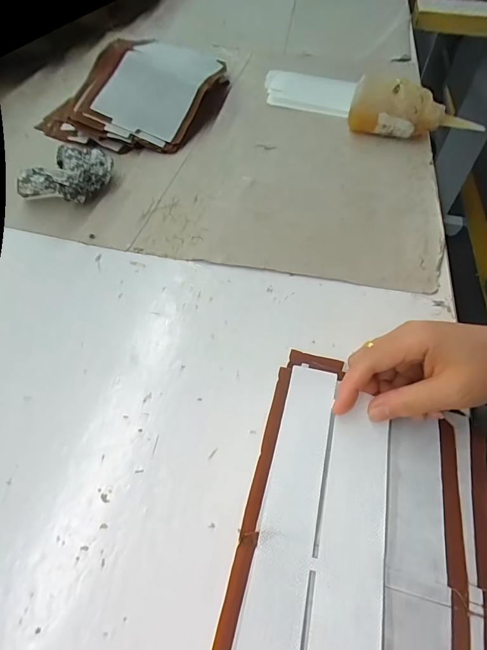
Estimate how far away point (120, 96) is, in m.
0.487
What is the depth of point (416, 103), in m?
0.448
